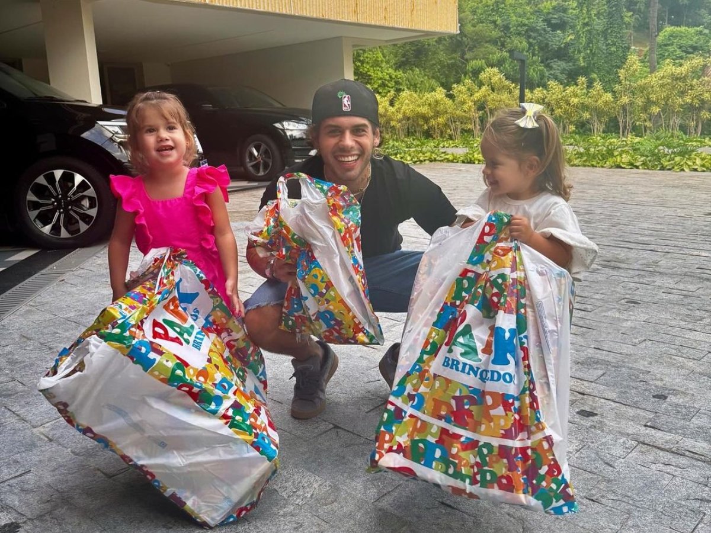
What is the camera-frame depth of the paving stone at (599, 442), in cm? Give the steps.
Edge pixels: (569, 436), (636, 445)
Real size across the view ≈ 25.1 cm
Size in the image = √((636 - 569)² + (445 - 436)²) = 68 px
Focal length ≈ 680 px
Depth = focal length · real size / size in the image = 680 · 25.1 / 68 = 251.0 cm
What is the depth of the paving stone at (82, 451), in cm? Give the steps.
Edge pixels: (37, 427), (111, 477)
Real size across the view ≈ 34.2 cm
Size in the image = √((111 - 37)² + (477 - 427)²) = 89 px
Depth = focal length · real size / size in the image = 680 · 34.2 / 89 = 261.3 cm
